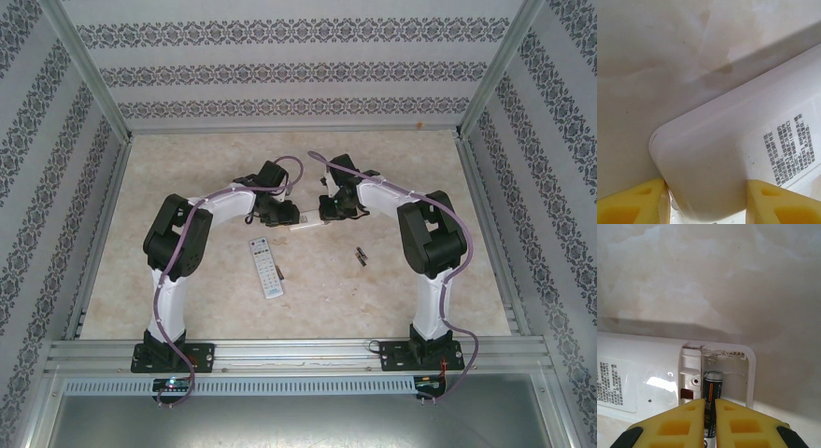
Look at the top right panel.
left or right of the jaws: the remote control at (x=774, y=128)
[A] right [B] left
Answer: [A] right
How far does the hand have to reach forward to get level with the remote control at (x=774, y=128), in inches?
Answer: 0.3 inches.
